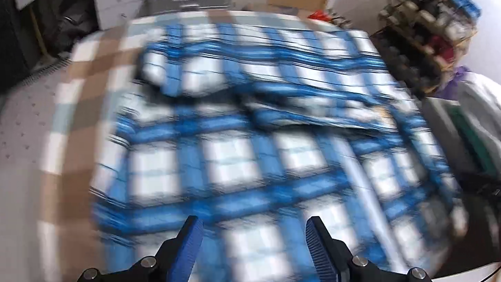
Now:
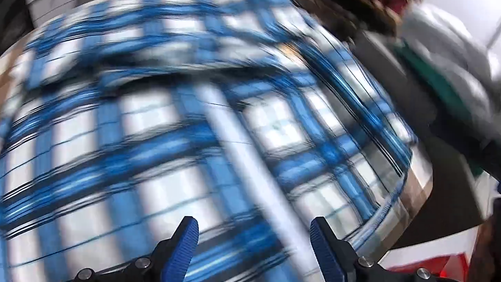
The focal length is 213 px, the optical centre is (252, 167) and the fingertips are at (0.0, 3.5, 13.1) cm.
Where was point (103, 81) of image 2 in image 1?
[264, 117]
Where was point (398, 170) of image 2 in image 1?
[449, 216]
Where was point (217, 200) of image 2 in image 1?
[356, 229]
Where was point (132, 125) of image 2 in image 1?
[289, 161]
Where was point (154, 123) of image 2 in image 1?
[307, 163]
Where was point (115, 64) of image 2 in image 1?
[263, 99]
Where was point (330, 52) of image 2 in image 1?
[413, 119]
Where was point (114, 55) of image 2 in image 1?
[270, 94]
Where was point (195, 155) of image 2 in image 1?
[339, 194]
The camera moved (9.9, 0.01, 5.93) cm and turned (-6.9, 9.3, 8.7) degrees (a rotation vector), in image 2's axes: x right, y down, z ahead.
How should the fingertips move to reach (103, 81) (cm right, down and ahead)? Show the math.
Same point in image 1: (264, 117)
Lens distortion: too large to triangulate
Depth ~ 15.2 cm
Right of the camera ~ -14.1 cm
Down from the camera ~ -8.1 cm
Offset = (right, down, depth) - fingertips = (-14.1, -8.1, 15.2) - (0.0, 3.5, 13.1) = (-14.1, -11.6, 2.1) cm
Would closing now pinch that exact spot? no
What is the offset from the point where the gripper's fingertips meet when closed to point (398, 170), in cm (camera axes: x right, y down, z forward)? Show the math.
Same point in image 1: (449, 216)
Lens distortion: too large to triangulate
Depth ~ 19.7 cm
Right of the camera ~ 16.3 cm
Down from the camera ~ 0.3 cm
Offset = (right, down, depth) - fingertips = (16.3, 0.3, 19.7) - (0.0, 3.5, 13.1) = (16.3, -3.2, 6.6) cm
Would closing now pinch that exact spot? no
